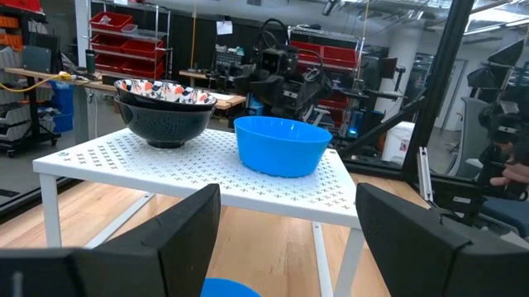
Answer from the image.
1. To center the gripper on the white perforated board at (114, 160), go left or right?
Left, I think.
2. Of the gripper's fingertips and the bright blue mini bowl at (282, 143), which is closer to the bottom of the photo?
The gripper's fingertips are nearer the bottom of the photo than the bright blue mini bowl at (282, 143).
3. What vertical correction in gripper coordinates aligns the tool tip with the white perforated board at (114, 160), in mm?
The up/down offset of the white perforated board at (114, 160) from the tool axis, in the gripper's frame, is 46 millimeters down.
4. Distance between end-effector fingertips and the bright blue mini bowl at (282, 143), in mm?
Around 165 millimeters to the bright blue mini bowl at (282, 143).
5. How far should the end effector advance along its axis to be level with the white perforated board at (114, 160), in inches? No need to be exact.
About 6 inches along the axis.
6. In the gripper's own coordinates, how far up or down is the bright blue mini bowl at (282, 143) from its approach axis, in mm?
The up/down offset of the bright blue mini bowl at (282, 143) from the tool axis, in the gripper frame, is 31 millimeters down.
